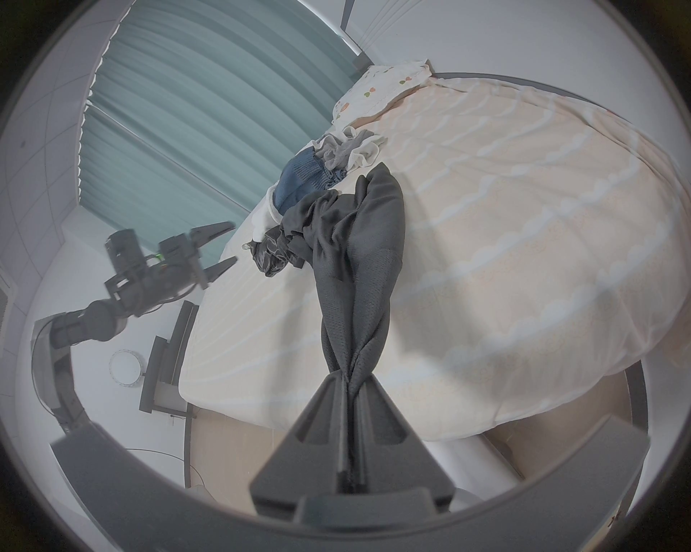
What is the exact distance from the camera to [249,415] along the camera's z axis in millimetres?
307

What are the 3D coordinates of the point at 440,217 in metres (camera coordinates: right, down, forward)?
(0.116, -0.071, 0.206)

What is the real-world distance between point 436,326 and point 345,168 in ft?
1.431

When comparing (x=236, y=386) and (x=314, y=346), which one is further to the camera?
(x=236, y=386)

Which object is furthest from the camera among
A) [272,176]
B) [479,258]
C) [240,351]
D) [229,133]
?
[272,176]

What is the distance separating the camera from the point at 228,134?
1.182m

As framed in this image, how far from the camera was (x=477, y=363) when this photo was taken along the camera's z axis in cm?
12.1

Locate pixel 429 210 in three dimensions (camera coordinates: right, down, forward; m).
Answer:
(0.110, -0.086, 0.222)

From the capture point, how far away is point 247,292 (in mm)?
558

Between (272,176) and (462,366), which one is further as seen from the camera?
(272,176)

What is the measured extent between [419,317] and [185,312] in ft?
10.343

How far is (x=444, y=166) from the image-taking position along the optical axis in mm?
235

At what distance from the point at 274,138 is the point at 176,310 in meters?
2.680

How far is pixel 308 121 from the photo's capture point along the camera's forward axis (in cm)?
121.7

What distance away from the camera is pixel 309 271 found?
0.351 meters

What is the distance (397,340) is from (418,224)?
0.145 m

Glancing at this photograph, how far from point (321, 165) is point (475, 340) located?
0.485 m

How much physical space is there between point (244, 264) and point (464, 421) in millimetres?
834

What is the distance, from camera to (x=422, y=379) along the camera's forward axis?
145 millimetres

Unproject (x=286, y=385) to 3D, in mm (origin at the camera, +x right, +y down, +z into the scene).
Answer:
(-90, 169, 255)

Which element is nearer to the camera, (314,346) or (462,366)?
(462,366)

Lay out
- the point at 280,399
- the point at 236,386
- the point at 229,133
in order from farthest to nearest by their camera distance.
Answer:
1. the point at 229,133
2. the point at 236,386
3. the point at 280,399

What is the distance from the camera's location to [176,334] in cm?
193.2
